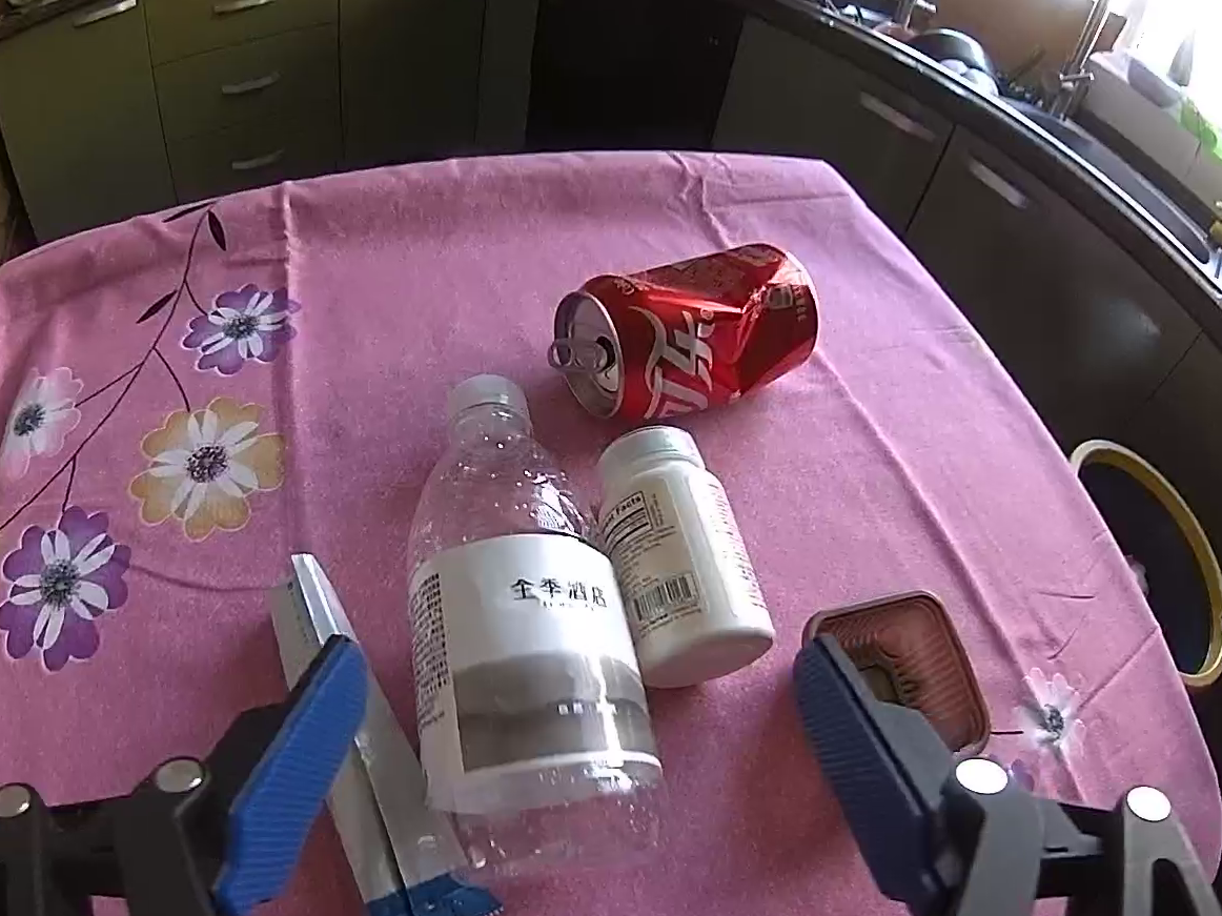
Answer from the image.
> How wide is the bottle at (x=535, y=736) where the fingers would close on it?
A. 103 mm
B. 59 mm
B.
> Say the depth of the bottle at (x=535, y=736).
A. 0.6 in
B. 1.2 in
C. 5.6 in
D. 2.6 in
C.
